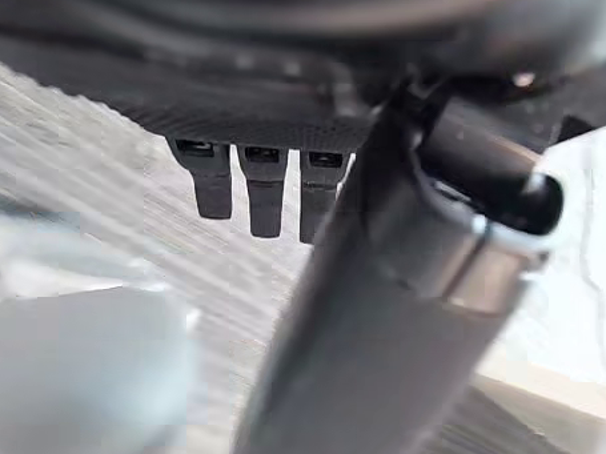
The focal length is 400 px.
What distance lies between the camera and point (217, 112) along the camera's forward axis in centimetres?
6.3

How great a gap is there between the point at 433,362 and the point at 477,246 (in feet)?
0.063

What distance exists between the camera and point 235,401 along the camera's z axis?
2.252 feet

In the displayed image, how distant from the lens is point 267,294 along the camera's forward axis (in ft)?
2.334

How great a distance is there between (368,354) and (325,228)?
0.020 meters

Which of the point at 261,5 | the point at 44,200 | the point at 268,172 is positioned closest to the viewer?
the point at 261,5

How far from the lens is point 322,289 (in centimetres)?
6.1

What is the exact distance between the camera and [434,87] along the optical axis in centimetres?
5.3

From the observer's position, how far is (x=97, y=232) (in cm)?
58.4

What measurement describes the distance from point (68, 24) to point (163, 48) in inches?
0.40

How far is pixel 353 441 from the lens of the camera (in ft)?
0.212

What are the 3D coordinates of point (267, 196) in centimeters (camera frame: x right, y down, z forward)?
(-1.4, -1.2, 15.6)

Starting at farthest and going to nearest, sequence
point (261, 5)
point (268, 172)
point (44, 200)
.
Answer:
point (44, 200), point (268, 172), point (261, 5)

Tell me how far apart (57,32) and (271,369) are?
0.056 metres

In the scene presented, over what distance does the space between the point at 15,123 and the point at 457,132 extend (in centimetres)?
62.5

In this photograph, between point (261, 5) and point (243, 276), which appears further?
point (243, 276)

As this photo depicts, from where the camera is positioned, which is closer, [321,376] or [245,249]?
[321,376]

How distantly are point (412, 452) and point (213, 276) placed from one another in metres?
0.620

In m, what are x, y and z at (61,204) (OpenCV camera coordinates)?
(-0.317, -0.029, 0.562)

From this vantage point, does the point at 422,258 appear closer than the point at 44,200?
Yes

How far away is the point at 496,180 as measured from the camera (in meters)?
0.053

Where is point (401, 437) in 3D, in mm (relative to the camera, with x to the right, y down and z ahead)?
(16, 35, 64)

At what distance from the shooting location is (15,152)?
537mm
